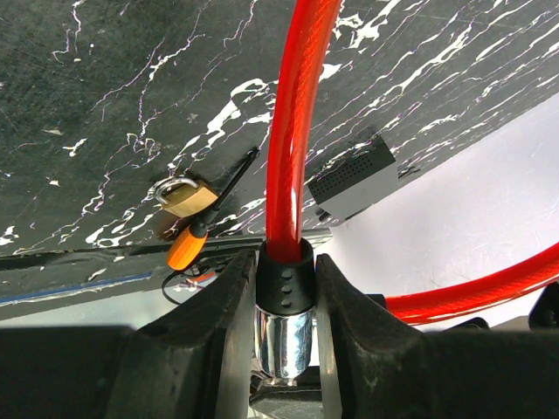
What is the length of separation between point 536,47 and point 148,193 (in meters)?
0.38

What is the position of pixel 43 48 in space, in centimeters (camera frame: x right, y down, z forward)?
(-8.8, -6.0, 14.2)

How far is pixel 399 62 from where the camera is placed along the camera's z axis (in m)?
0.27

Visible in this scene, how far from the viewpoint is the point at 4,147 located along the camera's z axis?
0.588 feet

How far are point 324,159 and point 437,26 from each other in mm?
163

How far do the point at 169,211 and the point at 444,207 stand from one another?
551 millimetres

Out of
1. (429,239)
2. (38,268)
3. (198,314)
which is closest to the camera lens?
(198,314)

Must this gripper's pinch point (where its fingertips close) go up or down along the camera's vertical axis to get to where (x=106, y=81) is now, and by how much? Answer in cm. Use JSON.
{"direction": "up", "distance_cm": 7.6}

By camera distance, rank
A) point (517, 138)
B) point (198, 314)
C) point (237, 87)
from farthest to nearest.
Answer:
point (517, 138) → point (237, 87) → point (198, 314)

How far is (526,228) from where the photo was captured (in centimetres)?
62.0

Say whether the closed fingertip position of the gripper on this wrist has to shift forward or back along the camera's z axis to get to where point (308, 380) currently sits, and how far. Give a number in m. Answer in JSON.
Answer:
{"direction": "forward", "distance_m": 0.040}

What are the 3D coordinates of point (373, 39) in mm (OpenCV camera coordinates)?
(57, -104, 229)

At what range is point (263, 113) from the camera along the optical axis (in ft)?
0.82

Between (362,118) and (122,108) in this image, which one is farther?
(362,118)

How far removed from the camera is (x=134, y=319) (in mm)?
666

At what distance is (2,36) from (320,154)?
270 millimetres

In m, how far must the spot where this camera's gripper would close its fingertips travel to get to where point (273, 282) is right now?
0.02

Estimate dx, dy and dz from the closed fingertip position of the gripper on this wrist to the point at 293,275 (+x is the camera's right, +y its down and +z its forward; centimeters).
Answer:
(0.3, 0.3, -2.0)

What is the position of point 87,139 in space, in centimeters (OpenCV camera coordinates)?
(-10.0, -3.7, 19.9)

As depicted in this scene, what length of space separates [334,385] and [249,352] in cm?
4.3

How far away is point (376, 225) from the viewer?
2.495 feet

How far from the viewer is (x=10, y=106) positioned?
0.16 metres

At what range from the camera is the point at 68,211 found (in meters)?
0.26

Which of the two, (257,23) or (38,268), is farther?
(38,268)

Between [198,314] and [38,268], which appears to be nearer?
[198,314]

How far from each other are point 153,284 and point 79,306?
9.4cm

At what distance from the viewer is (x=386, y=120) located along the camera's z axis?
36.1 centimetres
